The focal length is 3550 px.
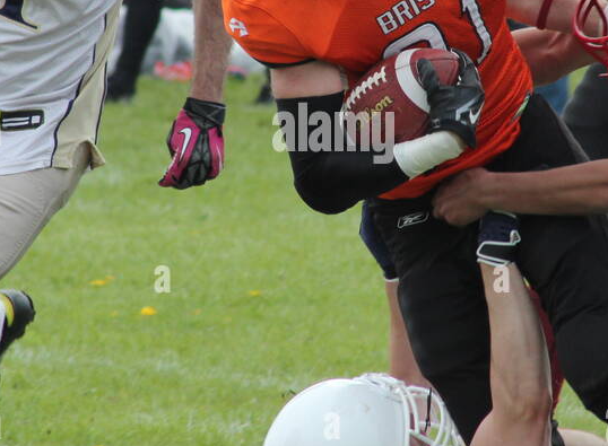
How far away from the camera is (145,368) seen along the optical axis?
33.4 ft

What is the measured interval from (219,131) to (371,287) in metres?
3.52

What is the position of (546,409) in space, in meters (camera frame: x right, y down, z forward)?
(0.46, 0.36, 6.75)

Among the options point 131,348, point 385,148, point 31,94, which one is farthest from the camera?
point 131,348

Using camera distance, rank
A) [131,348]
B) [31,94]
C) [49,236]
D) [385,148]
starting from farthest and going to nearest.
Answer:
1. [49,236]
2. [131,348]
3. [31,94]
4. [385,148]

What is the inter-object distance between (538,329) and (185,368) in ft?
10.4

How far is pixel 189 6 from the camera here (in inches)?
868

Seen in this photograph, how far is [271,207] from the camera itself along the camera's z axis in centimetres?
1395

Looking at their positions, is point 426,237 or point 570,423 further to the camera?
point 570,423

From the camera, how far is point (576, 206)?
688 centimetres

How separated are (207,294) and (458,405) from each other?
4231mm

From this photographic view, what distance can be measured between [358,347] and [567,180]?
3631mm

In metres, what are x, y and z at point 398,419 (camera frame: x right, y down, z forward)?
(0.17, 0.36, 6.44)

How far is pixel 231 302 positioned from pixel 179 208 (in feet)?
8.18

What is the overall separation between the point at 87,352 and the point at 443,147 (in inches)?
156

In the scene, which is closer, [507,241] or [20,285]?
[507,241]

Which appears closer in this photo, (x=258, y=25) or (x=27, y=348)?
(x=258, y=25)

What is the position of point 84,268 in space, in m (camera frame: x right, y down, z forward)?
(-0.76, 0.16, 12.23)

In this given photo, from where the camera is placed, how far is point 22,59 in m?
8.13

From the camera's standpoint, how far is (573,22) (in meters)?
7.05

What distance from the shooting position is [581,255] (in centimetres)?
698

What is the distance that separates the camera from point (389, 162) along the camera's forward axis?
6725mm

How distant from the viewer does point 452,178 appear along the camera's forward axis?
7.13 meters
